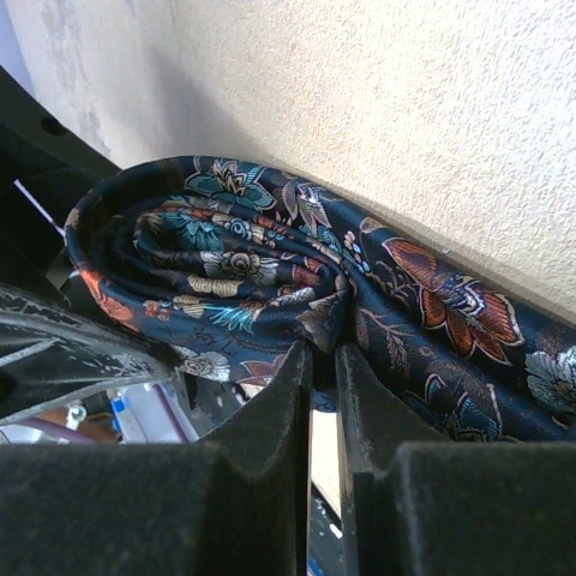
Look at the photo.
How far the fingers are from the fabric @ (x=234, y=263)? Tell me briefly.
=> Estimated at 3.7cm.
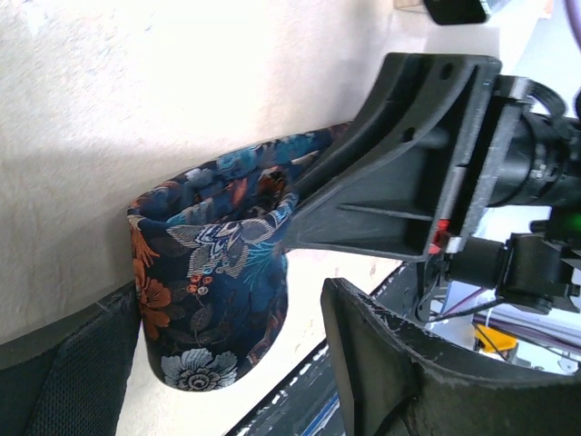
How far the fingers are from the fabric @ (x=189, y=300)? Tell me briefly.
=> Estimated at 2.7cm.
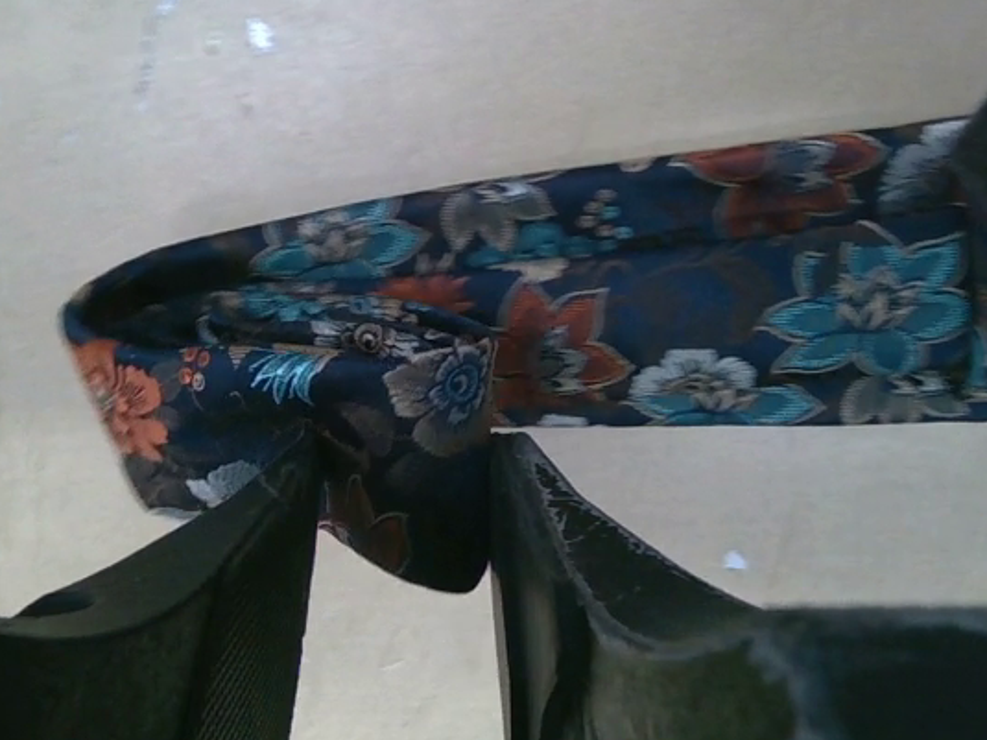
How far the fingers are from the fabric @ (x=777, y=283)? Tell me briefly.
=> Estimated at 7.7cm.
